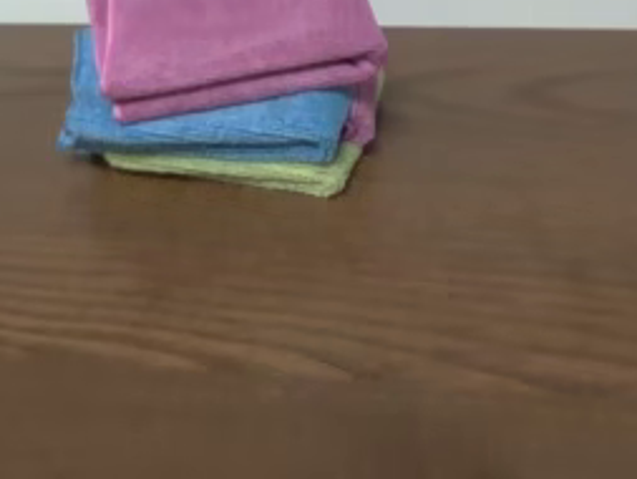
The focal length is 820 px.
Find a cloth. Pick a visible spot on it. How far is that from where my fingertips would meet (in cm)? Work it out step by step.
Where the fingertips would meet: at (284, 463), depth ~ 9.5 cm
Cloth: at (245, 28), depth ~ 41.6 cm
Ahead = object depth - fingertip depth = 41.6 - 9.5 = 32.1 cm
Right of the fingertips ~ -2.3 cm
Down from the fingertips ~ -10.7 cm
Distance = sqrt(ahead**2 + right**2 + down**2) = sqrt(32.1**2 + (-2.3)**2 + (-10.7)**2) = 33.9 cm
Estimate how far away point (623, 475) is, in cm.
28.0
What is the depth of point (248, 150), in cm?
42.6
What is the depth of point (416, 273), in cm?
37.6
